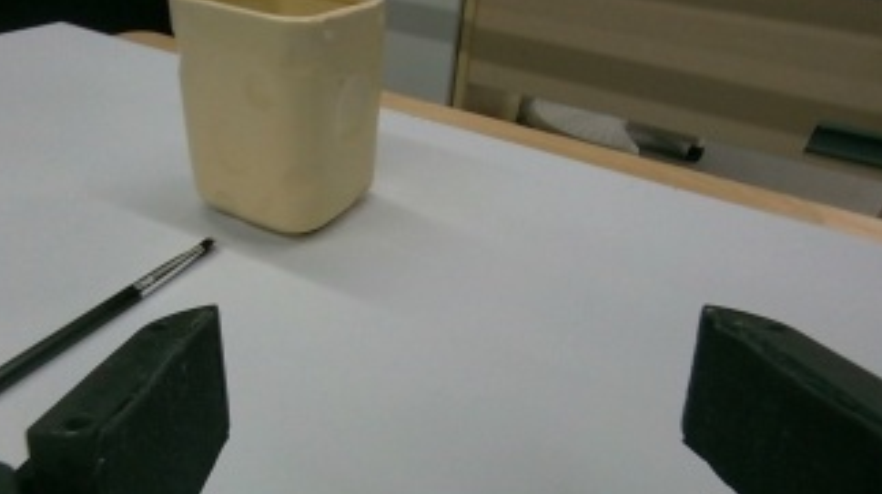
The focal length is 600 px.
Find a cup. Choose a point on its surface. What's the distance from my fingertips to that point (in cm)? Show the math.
Where the fingertips would meet: at (450, 334), depth ~ 11.2 cm
Cup: at (277, 34), depth ~ 24.4 cm
Forward = object depth - fingertip depth = 24.4 - 11.2 = 13.2 cm
Right of the fingertips ~ -6.1 cm
Down from the fingertips ~ -11.6 cm
Total distance = sqrt(forward**2 + right**2 + down**2) = sqrt(13.2**2 + (-6.1)**2 + (-11.6)**2) = 18.6 cm
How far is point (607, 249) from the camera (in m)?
0.327
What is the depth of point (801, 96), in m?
1.191
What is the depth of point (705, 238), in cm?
34.5
